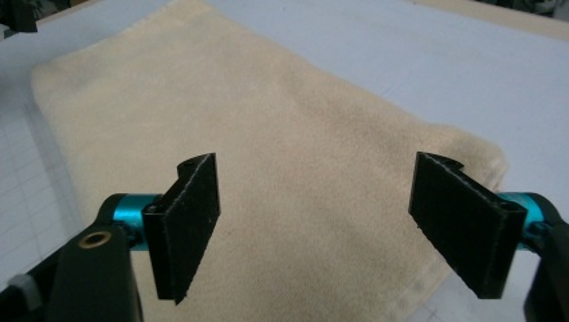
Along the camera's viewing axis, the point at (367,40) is 28.6 cm out.
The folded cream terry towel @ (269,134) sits 18.4 cm from the camera.
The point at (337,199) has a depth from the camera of 14.9 cm.
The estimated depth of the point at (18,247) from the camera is 18.6 cm.
